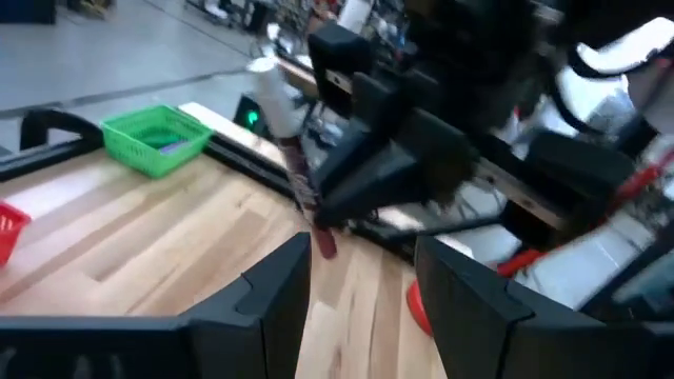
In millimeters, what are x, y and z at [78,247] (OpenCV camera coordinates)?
(-300, 64, 389)

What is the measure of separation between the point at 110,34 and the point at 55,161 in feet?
12.145

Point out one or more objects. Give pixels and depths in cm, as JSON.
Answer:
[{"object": "held marker", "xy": [298, 173], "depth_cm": 14.8}]

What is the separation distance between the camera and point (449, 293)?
0.272ft

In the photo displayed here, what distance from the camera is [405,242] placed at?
2.220 feet

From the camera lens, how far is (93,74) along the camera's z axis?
2.544m

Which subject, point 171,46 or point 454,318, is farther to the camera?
point 171,46

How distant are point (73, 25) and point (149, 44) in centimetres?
62.7

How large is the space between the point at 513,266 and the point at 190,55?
4164mm

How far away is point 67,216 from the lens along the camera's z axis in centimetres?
41.8

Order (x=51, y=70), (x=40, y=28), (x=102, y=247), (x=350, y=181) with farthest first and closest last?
(x=40, y=28), (x=51, y=70), (x=102, y=247), (x=350, y=181)

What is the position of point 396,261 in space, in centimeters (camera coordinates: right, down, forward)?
(11.1, 13.3, 66.0)

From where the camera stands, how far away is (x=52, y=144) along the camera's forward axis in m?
0.492

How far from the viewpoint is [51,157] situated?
0.469 meters

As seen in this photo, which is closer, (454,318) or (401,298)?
(454,318)

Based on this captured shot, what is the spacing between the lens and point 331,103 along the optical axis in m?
0.259

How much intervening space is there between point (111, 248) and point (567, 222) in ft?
1.504

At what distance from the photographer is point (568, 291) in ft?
9.222
